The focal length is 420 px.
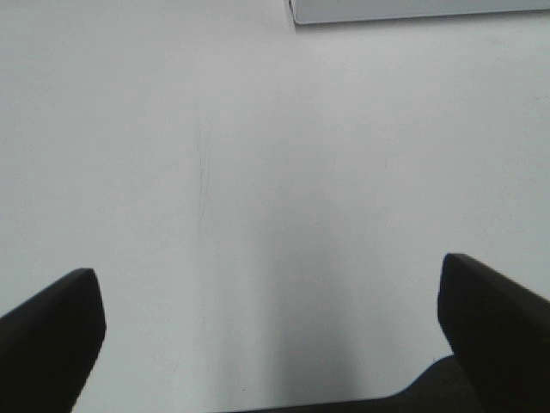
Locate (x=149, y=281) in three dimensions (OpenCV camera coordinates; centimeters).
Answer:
(-10.2, 7.7, 35.1)

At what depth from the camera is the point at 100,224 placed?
0.371m

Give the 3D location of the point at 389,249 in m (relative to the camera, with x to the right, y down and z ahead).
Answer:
(0.099, 0.053, 0.360)

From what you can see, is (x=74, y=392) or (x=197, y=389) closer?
(x=74, y=392)

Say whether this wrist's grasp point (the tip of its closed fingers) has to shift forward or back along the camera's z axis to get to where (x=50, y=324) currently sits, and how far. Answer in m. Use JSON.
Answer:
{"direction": "back", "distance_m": 0.026}

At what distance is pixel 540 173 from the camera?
0.387 meters

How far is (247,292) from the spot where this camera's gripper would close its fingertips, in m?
0.233

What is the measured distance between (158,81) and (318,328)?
282 millimetres

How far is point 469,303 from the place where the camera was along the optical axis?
0.346 ft

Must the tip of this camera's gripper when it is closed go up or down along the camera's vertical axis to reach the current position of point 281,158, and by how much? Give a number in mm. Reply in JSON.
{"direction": "up", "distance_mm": 59}

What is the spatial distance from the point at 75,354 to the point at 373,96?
37.4cm

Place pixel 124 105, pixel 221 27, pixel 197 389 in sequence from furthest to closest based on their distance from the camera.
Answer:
pixel 221 27
pixel 124 105
pixel 197 389

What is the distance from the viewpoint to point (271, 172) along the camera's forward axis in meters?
0.390

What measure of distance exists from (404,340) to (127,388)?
0.213 m

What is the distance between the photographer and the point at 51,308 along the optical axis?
9.5 centimetres

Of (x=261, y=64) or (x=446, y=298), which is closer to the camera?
(x=446, y=298)

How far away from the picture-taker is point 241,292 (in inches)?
13.64

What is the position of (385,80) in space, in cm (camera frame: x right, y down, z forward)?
(11.3, -10.8, 42.9)

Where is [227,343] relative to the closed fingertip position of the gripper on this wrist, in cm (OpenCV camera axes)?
(-3.6, 8.9, 21.0)

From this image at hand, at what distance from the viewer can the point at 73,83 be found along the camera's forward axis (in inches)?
16.93

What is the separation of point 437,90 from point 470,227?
14.2cm

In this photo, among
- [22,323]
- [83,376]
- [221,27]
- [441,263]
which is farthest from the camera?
[221,27]

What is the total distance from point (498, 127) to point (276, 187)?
220mm

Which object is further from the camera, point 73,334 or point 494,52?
point 494,52

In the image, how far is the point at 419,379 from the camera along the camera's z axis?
0.318 meters

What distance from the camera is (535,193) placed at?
0.380m

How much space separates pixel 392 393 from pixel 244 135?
0.249 m
